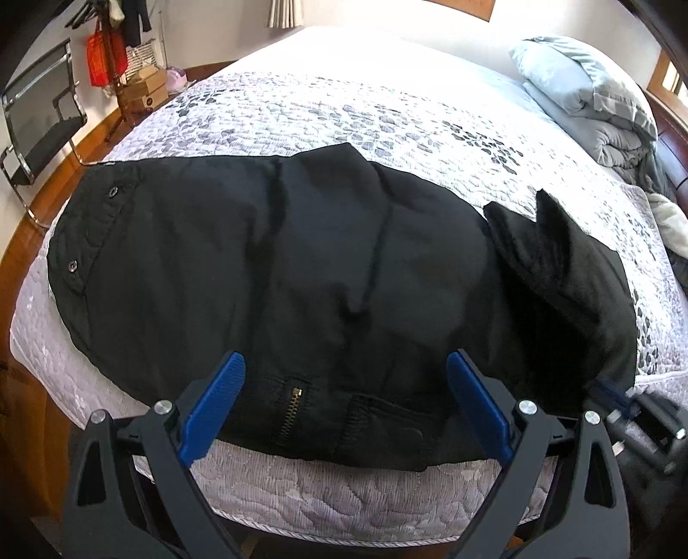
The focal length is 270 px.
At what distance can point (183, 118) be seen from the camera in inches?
13.28

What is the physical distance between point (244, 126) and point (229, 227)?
253mm

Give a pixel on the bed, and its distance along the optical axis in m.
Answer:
(301,98), 0.390 m

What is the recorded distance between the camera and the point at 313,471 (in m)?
0.139

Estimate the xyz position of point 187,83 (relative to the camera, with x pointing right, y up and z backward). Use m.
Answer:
(-1.384, 1.732, -1.482)

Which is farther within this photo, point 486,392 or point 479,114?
point 479,114

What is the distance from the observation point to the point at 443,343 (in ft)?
0.486

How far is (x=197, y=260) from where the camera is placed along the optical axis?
0.523 feet

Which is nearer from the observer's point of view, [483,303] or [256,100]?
[483,303]

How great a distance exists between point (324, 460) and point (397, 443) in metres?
0.046

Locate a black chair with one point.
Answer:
(38, 120)

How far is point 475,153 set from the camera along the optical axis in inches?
14.41

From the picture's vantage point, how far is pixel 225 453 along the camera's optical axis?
0.136m

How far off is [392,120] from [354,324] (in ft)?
1.270

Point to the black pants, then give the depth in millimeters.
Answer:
(301, 266), 161 millimeters

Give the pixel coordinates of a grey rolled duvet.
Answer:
(615, 145)

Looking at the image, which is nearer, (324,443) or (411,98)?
(324,443)

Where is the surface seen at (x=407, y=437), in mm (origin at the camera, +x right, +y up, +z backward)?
(35, -89, -130)

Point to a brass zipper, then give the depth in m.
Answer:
(294,408), 0.130 m

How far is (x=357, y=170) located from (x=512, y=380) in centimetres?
19.6

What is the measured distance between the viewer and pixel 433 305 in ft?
0.516

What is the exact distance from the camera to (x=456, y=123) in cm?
43.1
